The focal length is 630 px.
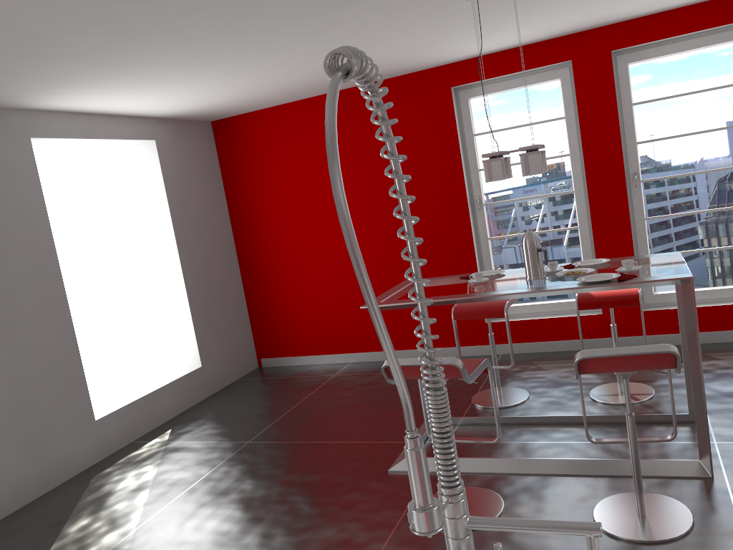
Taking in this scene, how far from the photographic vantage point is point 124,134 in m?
5.33

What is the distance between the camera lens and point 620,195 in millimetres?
5145

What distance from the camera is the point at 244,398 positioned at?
18.8ft

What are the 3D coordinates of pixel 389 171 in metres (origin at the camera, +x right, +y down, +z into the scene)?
(0.21, -0.95, 5.84)

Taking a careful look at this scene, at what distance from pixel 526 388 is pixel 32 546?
3.36 m

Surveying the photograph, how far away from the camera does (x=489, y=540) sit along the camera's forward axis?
113 inches

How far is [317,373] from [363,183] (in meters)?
1.87

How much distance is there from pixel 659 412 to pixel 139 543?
3.13m

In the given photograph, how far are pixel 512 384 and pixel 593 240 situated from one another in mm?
1417

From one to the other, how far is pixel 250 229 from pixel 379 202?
57.3 inches

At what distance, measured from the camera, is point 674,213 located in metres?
5.13

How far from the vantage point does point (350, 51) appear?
2.36 feet

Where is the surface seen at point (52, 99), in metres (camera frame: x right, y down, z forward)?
(-2.13, -1.19, 4.32)

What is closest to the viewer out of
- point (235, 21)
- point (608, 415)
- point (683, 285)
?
point (683, 285)

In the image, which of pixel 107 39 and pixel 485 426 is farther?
pixel 485 426

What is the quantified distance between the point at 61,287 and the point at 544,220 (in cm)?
391

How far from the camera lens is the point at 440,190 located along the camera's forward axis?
569 centimetres

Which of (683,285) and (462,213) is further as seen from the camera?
(462,213)

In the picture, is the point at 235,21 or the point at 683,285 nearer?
the point at 683,285

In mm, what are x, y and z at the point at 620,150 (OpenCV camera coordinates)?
(2033, -995, 5085)

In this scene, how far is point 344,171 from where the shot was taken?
601cm

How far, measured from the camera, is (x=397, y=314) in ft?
19.9

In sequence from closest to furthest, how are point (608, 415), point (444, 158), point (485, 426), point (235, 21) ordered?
point (235, 21)
point (608, 415)
point (485, 426)
point (444, 158)
